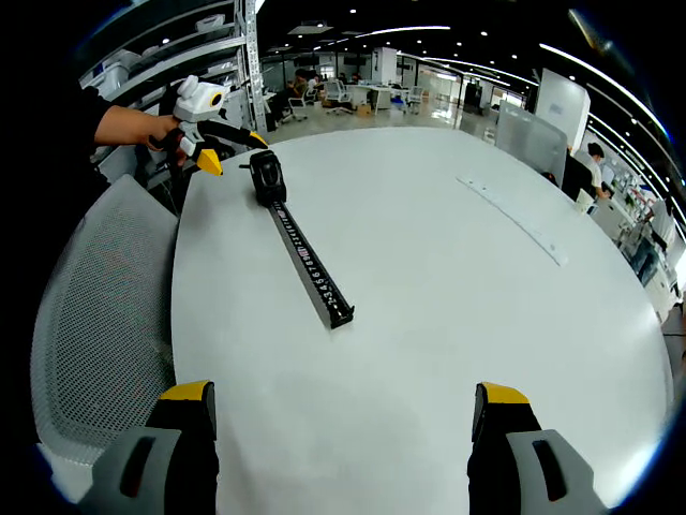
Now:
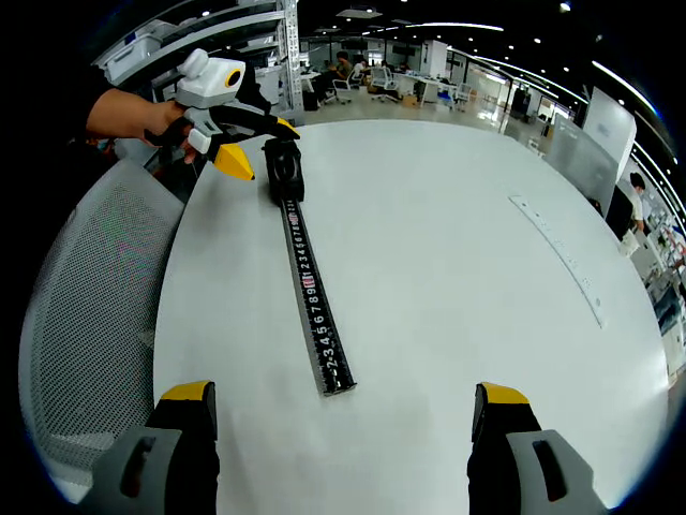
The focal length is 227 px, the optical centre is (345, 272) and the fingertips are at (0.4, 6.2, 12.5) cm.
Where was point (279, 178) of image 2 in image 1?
[265, 184]
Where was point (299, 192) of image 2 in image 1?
[283, 194]
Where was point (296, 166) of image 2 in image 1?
[278, 173]
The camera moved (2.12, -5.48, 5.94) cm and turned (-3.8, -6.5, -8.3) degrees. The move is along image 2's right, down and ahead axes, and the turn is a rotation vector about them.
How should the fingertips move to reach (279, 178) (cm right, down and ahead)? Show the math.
Same point in image 1: (265, 184)
Lens distortion: small
Corrected for the turn = (265, 184) rotated by (3.8, 6.5, 8.3) degrees = (305, 160)
Shift in x = 305 - 279 = 26 px
Pixels from centre = 305 - 345 = -40 px
Depth = (focal length · move right - pixels from centre · move ahead) / shift = (227 · 2.12 - (-40) · 5.94) / 26 = (481.24 - (-237.6)) / 26 = 718.84 / 26 = 27.6 cm
Right of the camera ≈ -8.9 cm
Down from the camera ≈ -12.6 cm
Offset = (right, down, depth) - fingertips = (-8.9, -12.6, 27.6) - (0.4, 6.2, 12.5) = (-9.3, -18.8, 15.1) cm
Would the fingertips close on that exact spot? no
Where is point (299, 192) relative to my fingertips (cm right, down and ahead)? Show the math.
Same point in image 1: (283, 194)
Lens distortion: too large to triangulate
Estimated depth ≈ 29.3 cm
Right of the camera ≈ -6.3 cm
Down from the camera ≈ -11.0 cm
Offset = (right, down, depth) - fingertips = (-6.3, -11.0, 29.3) - (0.4, 6.2, 12.5) = (-6.7, -17.2, 16.8) cm
Would the fingertips close on that exact spot? no
